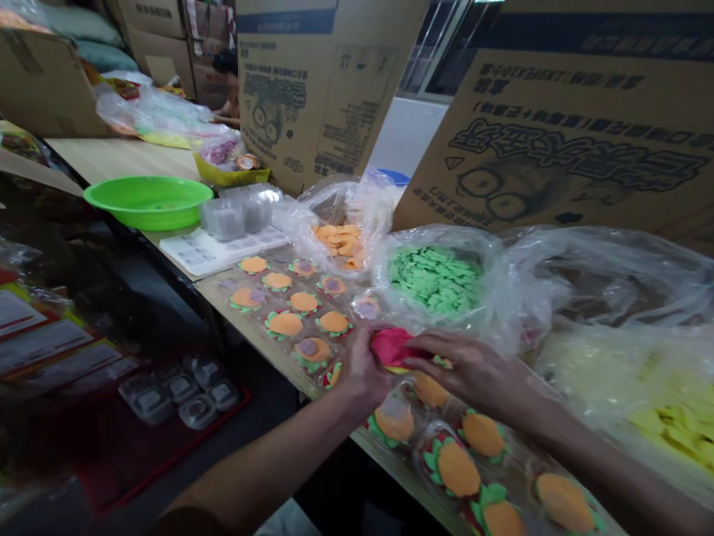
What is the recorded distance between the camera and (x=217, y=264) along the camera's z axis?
0.50m

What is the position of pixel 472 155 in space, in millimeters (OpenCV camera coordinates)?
(244, -326, 572)

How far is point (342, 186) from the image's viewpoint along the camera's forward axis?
0.64 m

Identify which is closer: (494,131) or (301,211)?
(494,131)

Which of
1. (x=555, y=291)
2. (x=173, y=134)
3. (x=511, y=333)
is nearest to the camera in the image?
(x=511, y=333)

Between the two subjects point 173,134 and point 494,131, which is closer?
point 494,131

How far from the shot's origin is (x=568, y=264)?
24.61 inches

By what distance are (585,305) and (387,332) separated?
0.49 metres

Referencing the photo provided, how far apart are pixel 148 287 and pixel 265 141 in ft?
3.73

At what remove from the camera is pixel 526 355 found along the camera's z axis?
589 millimetres

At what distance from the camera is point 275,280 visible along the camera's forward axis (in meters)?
0.49

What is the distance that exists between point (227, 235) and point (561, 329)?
792 millimetres

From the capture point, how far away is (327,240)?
2.325 feet

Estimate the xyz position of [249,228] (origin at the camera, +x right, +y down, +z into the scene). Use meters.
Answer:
(-0.296, -0.144, 0.593)

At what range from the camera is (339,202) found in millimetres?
653

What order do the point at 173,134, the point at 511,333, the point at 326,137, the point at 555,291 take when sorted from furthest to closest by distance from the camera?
the point at 173,134
the point at 326,137
the point at 555,291
the point at 511,333

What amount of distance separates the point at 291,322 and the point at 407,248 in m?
0.43

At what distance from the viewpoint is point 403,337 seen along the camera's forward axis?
33.0 centimetres

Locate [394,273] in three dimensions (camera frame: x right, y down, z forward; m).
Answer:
(0.086, 0.016, 0.607)

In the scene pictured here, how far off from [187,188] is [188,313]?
0.79 metres

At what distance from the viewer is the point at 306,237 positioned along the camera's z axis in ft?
1.96

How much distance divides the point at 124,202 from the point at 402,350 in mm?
874
